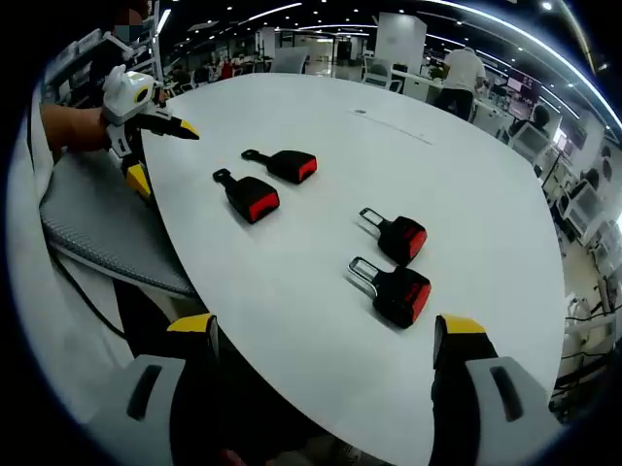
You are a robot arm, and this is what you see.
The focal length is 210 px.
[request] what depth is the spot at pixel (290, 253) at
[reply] 9.5 in
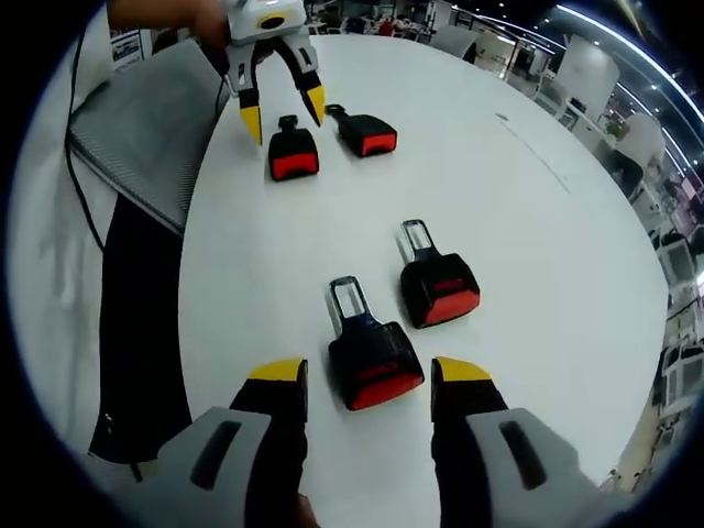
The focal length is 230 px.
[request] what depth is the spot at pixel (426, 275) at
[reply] 6.2 in
